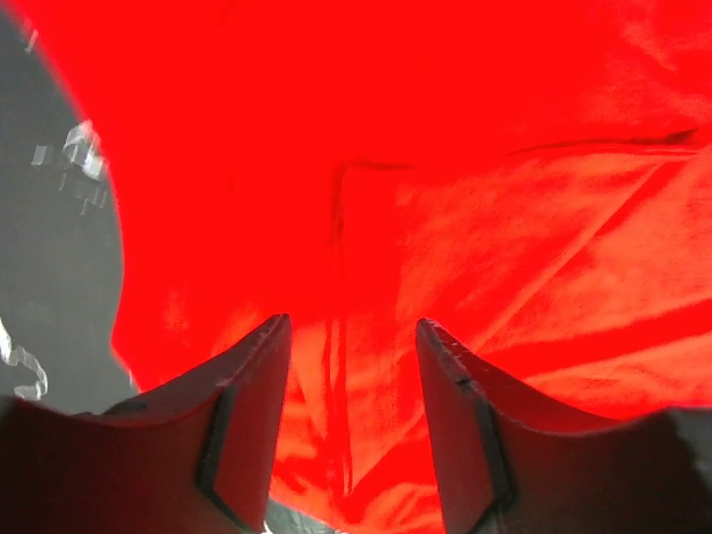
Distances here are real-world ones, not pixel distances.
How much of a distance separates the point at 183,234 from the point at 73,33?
0.07m

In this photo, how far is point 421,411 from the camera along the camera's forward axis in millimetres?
210

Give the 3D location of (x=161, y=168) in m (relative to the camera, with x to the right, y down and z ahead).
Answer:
(-0.071, -0.036, 0.165)

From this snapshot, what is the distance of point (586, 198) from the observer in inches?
6.98

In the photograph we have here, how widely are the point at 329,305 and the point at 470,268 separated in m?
0.06

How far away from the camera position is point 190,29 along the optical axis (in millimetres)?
146

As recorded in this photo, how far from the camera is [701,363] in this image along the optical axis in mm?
213

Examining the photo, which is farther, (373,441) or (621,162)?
(373,441)

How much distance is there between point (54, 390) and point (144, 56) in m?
0.15

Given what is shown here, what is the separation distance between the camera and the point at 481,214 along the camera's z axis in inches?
6.96

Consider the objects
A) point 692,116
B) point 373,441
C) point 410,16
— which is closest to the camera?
point 410,16

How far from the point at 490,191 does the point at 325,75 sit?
0.07 m

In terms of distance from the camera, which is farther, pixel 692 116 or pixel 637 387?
pixel 637 387

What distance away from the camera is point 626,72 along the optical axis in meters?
0.16

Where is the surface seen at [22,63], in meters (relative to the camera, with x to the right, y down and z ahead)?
(-0.111, -0.068, 0.150)

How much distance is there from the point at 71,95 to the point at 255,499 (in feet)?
0.48

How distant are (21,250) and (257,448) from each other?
141 mm

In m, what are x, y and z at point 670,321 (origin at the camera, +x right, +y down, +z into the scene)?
(0.143, 0.025, 0.201)

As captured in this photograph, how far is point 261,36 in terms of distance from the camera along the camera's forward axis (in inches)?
5.76

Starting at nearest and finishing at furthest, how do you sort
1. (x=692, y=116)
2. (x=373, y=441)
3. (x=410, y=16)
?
(x=410, y=16), (x=692, y=116), (x=373, y=441)

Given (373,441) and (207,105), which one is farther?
(373,441)

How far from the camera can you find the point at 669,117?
165mm

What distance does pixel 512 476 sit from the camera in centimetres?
5.9
